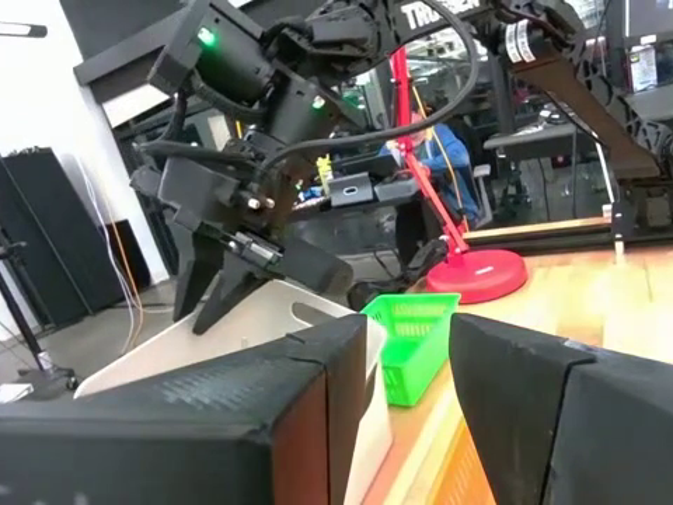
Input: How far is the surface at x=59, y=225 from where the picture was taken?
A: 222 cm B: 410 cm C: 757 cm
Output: B: 410 cm
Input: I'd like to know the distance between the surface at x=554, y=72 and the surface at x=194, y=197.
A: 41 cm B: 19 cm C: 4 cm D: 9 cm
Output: A: 41 cm
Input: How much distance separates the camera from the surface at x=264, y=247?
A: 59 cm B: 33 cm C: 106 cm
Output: B: 33 cm
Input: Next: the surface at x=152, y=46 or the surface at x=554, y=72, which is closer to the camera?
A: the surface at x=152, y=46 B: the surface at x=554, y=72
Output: B: the surface at x=554, y=72
